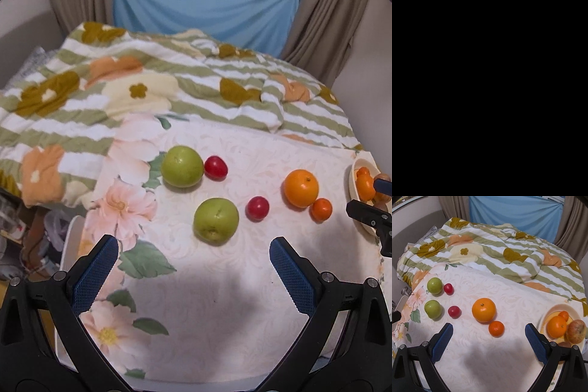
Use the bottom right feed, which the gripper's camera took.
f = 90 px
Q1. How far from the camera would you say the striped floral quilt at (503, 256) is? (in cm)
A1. It's roughly 61.7 cm from the lens.

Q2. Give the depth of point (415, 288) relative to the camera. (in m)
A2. It's 0.290 m away.

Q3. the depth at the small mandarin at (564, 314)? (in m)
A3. Roughly 0.195 m.

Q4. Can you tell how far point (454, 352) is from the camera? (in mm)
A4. 188 mm or so.

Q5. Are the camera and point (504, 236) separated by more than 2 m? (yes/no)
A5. no

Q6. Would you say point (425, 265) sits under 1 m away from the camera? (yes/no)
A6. yes

